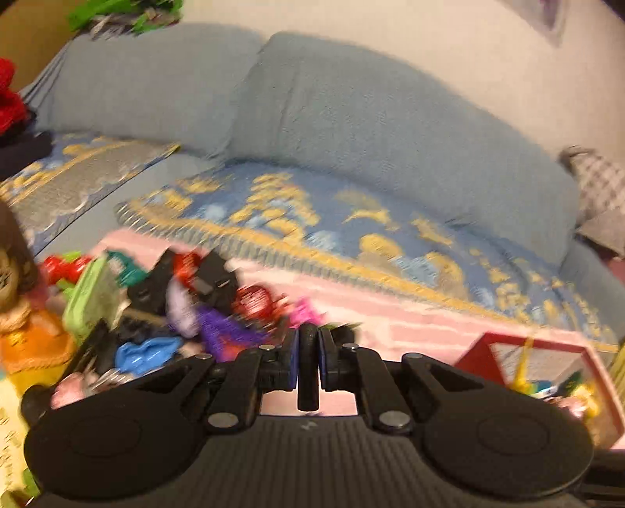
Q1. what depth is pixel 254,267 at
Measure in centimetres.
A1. About 40.2 centimetres.

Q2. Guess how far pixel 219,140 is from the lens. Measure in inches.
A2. Estimated at 32.4 inches.

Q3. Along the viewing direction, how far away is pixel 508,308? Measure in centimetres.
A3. 53.9 centimetres from the camera.

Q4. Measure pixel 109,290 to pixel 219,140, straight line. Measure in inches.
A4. Just about 28.0 inches.

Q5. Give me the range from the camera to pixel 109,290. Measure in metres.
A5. Depth: 0.252 metres.

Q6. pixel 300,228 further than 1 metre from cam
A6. no

